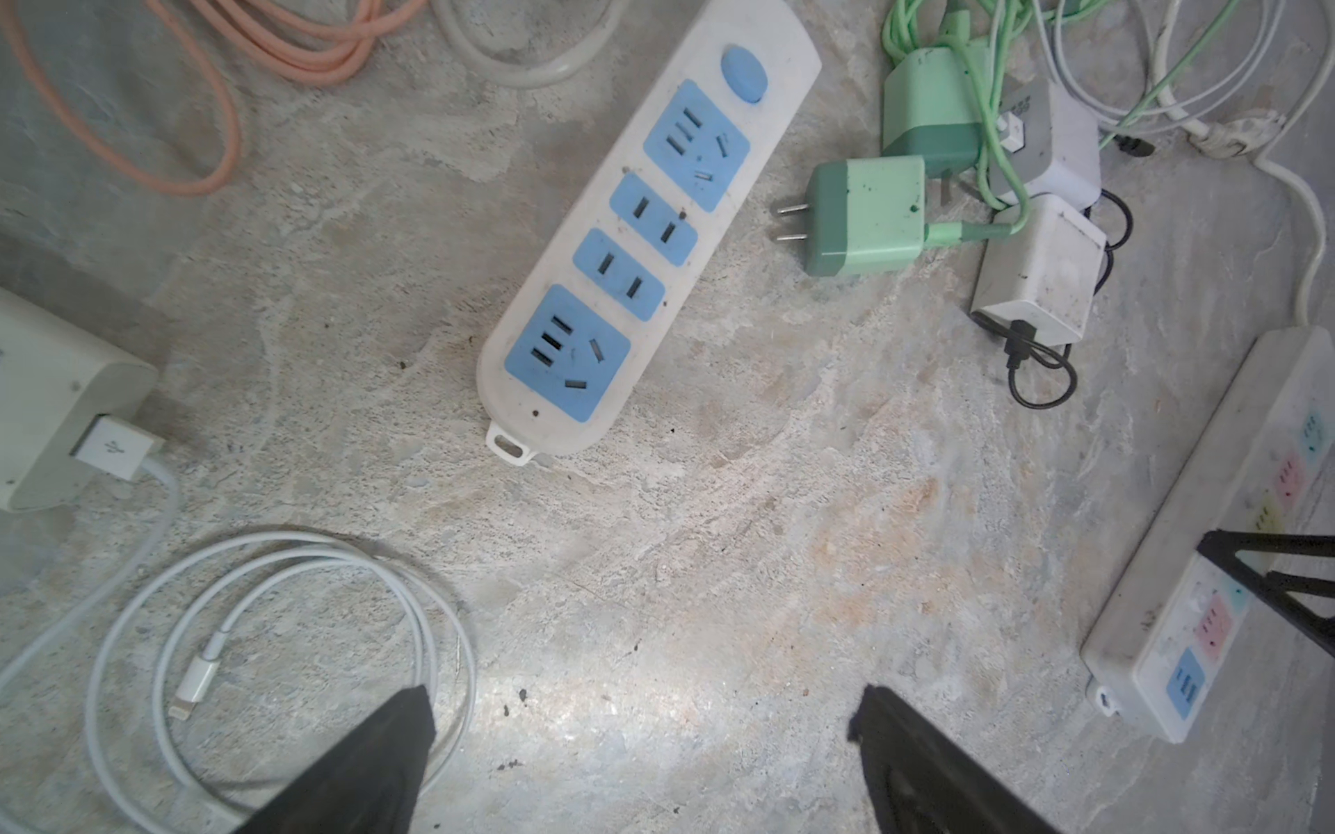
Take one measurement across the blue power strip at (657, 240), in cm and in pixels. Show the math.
True size ≈ 5.0 cm
Edge pixels: (581, 193), (703, 268)
Size in the image = √((703 - 581)² + (268 - 193)²) = 143 px
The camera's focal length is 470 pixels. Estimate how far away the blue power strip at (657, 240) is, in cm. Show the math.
Depth = focal length · true size / size in the image = 470 · 5.0 / 143 = 16.4 cm
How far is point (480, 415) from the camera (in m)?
0.179
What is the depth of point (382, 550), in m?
0.169
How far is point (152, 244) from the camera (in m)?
0.145
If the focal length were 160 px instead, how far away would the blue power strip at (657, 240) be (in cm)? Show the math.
Depth = focal length · true size / size in the image = 160 · 5.0 / 143 = 5.6 cm
